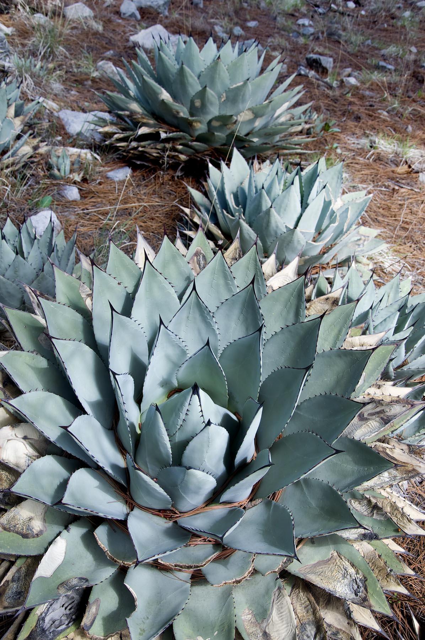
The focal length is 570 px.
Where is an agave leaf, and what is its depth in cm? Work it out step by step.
Position in the image: (339, 571)
Edges: (299, 547), (390, 610)
Size in pixels = √((390 − 299)² + (610 − 547)²) = 111 px
True size ≈ 17.4 cm
Distance from the camera = focal length × true size ÷ size in pixels = 570 × 17.4 ÷ 111 = 89.4 cm
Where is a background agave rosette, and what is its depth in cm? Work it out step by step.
Position in the image: (205, 102)
Edges: (103, 100), (315, 114)
Size in pixels = √((315 − 103)² + (114 − 100)²) = 212 px
True size ≈ 71.1 cm
Distance from the camera = focal length × true size ÷ size in pixels = 570 × 71.1 ÷ 212 = 191.2 cm
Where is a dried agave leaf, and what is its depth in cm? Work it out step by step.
Position in the image: (380, 568)
Edges: (358, 542), (404, 595)
Size in pixels = √((404 − 358)² + (595 − 542)²) = 70 px
True size ≈ 11.5 cm
Distance from the camera = focal length × true size ÷ size in pixels = 570 × 11.5 ÷ 70 = 93.6 cm
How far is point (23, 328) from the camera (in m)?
0.952
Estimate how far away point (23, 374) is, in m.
0.892
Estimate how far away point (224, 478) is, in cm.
86.9
